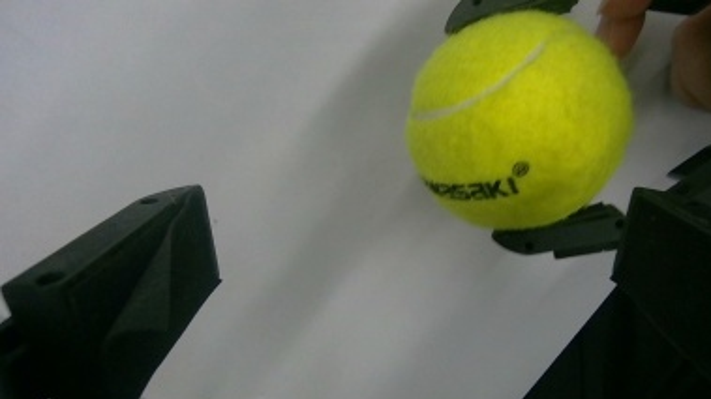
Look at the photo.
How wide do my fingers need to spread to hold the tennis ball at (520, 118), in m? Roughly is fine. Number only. 0.06
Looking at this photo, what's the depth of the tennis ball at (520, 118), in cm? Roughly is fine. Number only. 10
